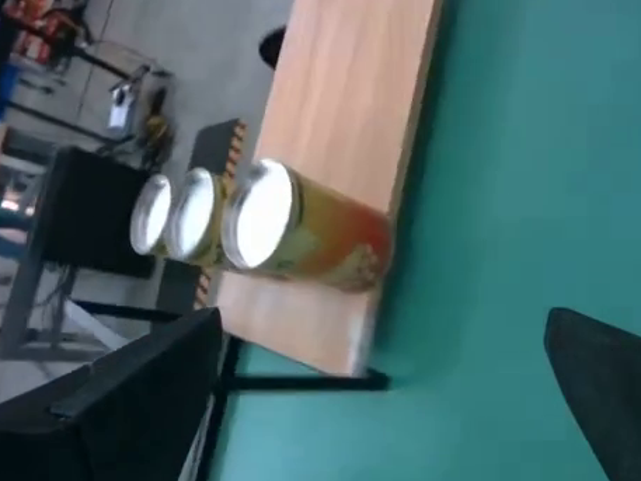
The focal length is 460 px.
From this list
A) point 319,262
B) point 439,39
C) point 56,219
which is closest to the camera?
point 319,262

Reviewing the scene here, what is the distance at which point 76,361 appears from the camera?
2.551 m

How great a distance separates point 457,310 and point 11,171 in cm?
283.0

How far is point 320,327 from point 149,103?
3.336 metres

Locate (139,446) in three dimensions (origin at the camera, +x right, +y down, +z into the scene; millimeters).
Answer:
(-29, 33, 74)

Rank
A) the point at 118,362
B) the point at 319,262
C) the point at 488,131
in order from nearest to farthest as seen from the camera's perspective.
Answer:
the point at 118,362, the point at 319,262, the point at 488,131

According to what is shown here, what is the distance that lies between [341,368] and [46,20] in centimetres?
349.7

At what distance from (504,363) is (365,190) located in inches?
6.27

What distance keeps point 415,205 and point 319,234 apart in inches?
5.07

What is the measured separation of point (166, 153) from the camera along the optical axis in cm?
294.1

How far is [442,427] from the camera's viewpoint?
0.304 metres

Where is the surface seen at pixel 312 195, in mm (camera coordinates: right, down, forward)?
(-5, -27, 273)

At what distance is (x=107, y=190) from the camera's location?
2475 mm

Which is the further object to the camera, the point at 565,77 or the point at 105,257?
the point at 105,257

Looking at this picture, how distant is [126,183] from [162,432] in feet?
8.796

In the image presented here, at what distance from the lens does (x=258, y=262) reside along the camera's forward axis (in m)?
0.270

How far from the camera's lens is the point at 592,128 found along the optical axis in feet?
0.933

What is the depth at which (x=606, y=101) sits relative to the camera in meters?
0.283

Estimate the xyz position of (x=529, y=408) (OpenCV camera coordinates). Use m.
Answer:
(0.128, 0.103, 0.268)

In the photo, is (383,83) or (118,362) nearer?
(118,362)

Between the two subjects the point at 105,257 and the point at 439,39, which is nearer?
the point at 439,39

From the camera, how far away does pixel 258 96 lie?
232.1 centimetres

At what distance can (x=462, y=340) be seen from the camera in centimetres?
31.1
